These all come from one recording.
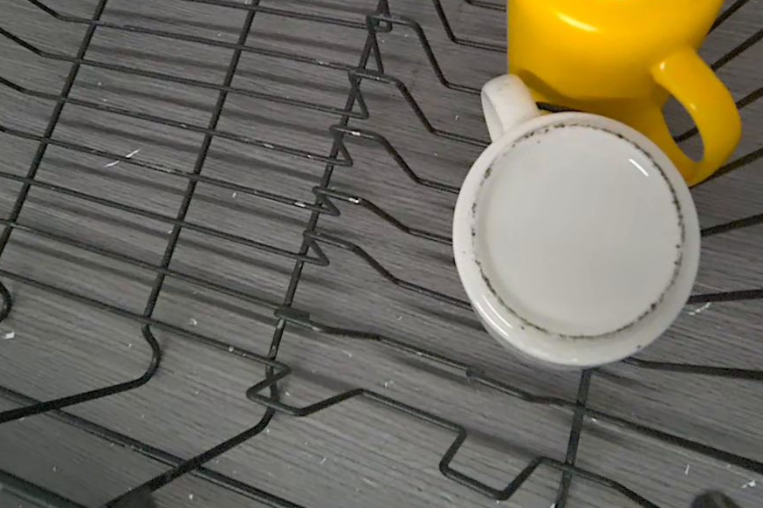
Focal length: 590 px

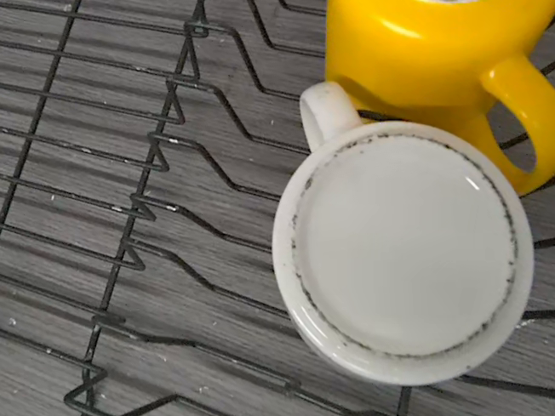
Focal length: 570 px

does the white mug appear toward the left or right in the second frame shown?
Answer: right
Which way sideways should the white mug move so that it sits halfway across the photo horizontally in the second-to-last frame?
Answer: left
